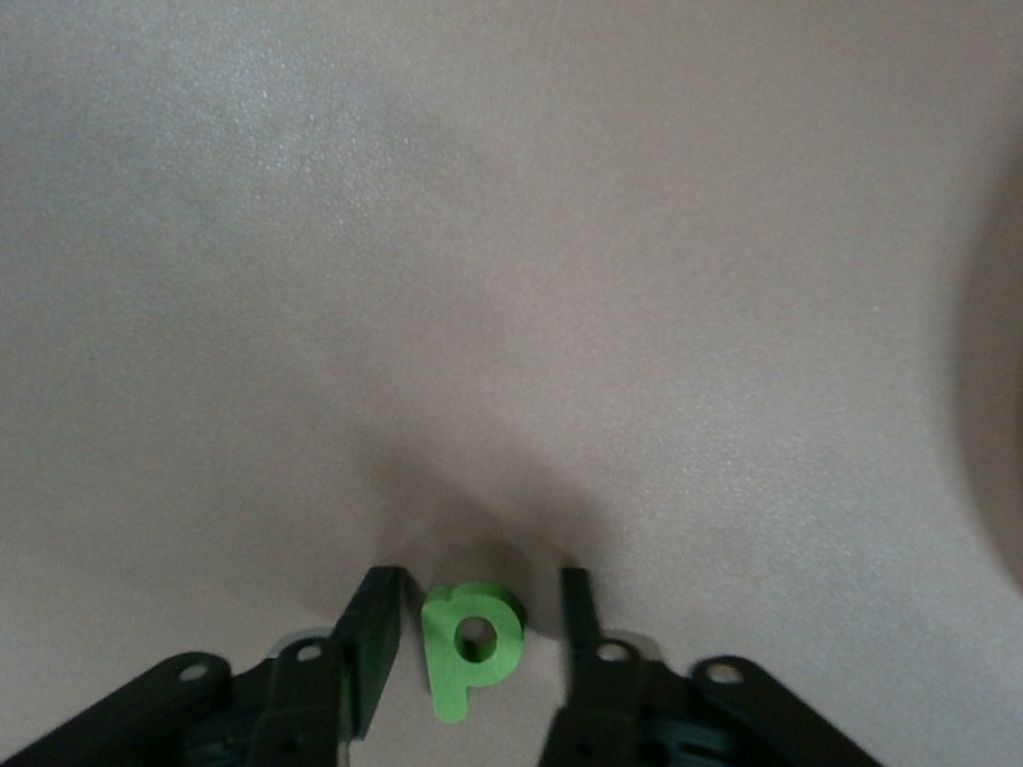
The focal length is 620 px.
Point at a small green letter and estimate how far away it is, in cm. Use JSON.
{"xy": [459, 663], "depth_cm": 15.0}
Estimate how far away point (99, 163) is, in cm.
14.4
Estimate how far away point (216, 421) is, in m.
0.150
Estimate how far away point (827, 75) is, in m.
0.144
